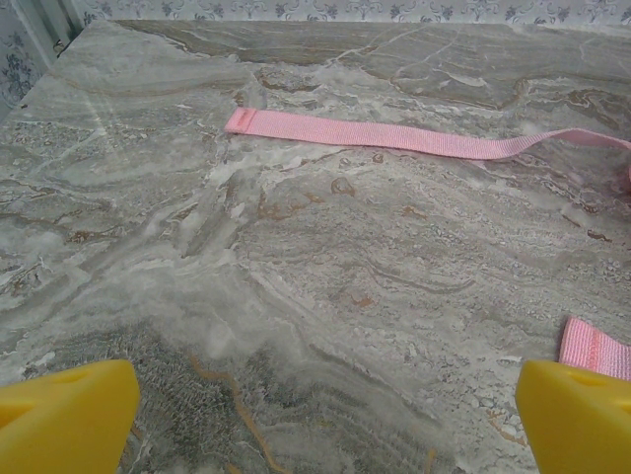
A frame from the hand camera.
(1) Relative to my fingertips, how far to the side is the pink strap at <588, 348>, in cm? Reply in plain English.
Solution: Measured sideways from the fingers, the position of the pink strap at <588, 348> is 11.2 cm to the right.
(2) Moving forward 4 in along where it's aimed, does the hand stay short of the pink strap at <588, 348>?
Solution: No.
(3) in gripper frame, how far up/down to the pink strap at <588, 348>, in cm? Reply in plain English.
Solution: For the arm to point straight at the pink strap at <588, 348>, its up/down shift in the gripper's frame is 4.1 cm down.
